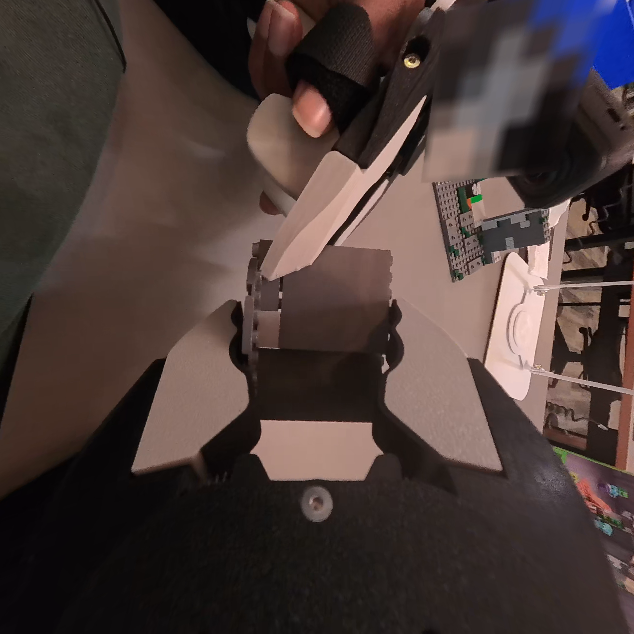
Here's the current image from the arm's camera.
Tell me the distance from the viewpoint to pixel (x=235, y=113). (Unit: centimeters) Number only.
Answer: 19.9
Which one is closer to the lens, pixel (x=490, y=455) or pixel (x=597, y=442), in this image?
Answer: pixel (x=490, y=455)
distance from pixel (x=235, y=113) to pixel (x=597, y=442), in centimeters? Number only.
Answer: 191.8
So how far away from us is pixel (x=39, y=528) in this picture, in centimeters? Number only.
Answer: 13.5
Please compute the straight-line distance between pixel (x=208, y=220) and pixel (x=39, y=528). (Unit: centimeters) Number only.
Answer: 19.6
